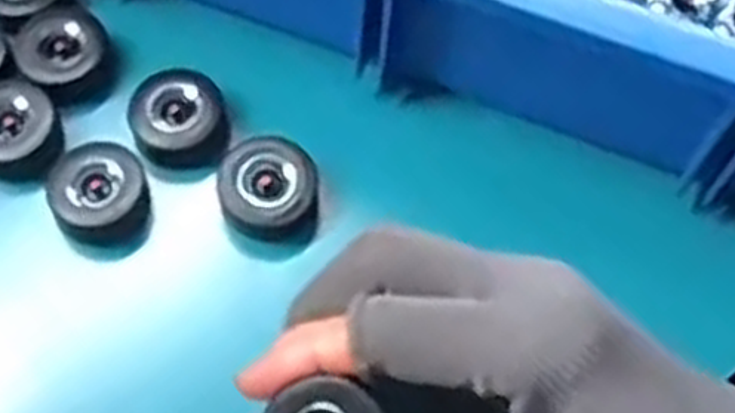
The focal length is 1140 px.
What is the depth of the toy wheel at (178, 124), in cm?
45.6
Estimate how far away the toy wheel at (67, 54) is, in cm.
47.4
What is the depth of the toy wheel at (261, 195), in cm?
43.9
